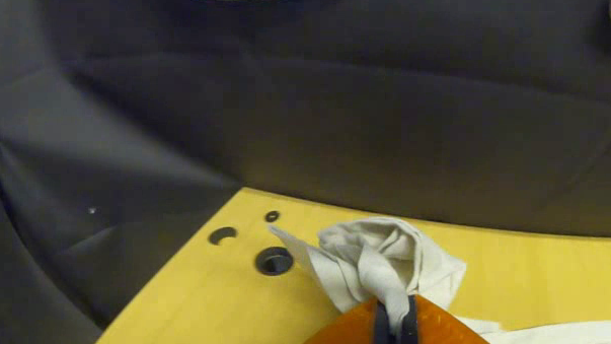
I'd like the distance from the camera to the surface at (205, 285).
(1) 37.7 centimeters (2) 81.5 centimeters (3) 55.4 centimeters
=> (1) 37.7 centimeters
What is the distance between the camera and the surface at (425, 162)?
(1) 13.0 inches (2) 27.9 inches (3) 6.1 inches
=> (1) 13.0 inches
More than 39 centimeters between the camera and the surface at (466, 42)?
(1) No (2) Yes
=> (1) No
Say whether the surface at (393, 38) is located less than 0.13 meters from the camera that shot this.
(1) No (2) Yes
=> (1) No
